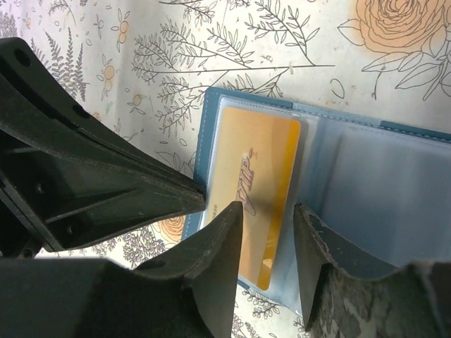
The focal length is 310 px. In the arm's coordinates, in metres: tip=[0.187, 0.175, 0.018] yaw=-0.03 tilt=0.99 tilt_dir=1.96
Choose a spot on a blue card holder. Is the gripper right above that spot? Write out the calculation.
Blue card holder: at (423, 193)
Going straight down, the gripper lands at: (273, 208)
Gap right in the image ~ 0.067 m
Gap up in the image ~ 0.010 m
Image right, in the arm's axes = (cos(yaw), sin(yaw)) = (cos(-0.03), sin(-0.03)) = (1.000, -0.030)
Image up, in the arm's axes = (-sin(yaw), cos(yaw)) = (0.030, 1.000)
Move = gap right * image right + gap up * image up = 0.067 * (1.000, -0.030) + 0.010 * (0.030, 1.000) = (0.067, 0.008) m
Goal = tip + move = (0.187, 0.175) + (0.067, 0.008) = (0.254, 0.183) m
Distance to move = sqrt(0.067**2 + 0.008**2) = 0.067 m
Lined up (within 0.02 m)? 0.067 >= 0.02, so no
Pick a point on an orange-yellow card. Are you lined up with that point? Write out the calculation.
Orange-yellow card: at (258, 136)
Going straight down, the gripper lands at: (273, 208)
Gap right in the image ~ -0.007 m
Gap up in the image ~ 0.037 m
Image right, in the arm's axes = (cos(yaw), sin(yaw)) = (cos(-0.03), sin(-0.03)) = (1.000, -0.030)
Image up, in the arm's axes = (-sin(yaw), cos(yaw)) = (0.030, 1.000)
Move = gap right * image right + gap up * image up = -0.007 * (1.000, -0.030) + 0.037 * (0.030, 1.000) = (-0.006, 0.037) m
Goal = tip + move = (0.187, 0.175) + (-0.006, 0.037) = (0.181, 0.212) m
Distance to move = sqrt((-0.006)**2 + 0.037**2) = 0.037 m
Lined up (within 0.02 m)? 0.037 >= 0.02, so no
